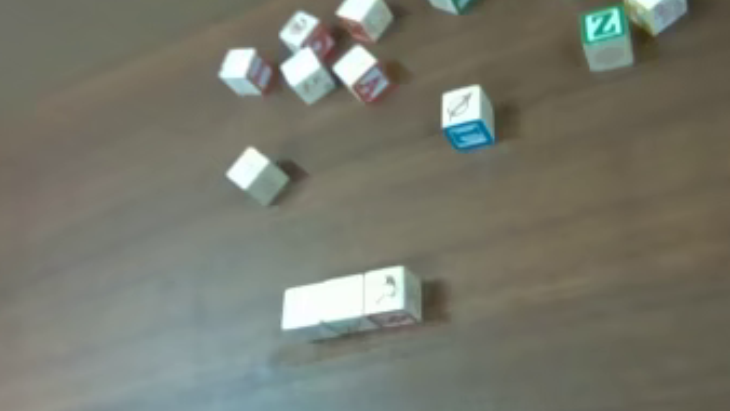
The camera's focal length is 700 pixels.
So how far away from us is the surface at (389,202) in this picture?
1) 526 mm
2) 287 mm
1
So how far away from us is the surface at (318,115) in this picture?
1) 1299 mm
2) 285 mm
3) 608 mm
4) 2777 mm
3
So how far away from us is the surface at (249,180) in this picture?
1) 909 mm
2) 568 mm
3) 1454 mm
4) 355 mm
2
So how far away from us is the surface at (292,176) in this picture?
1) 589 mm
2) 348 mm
1
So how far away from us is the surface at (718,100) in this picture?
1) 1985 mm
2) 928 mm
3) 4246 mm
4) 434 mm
4
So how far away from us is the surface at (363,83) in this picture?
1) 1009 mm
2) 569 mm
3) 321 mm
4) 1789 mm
2
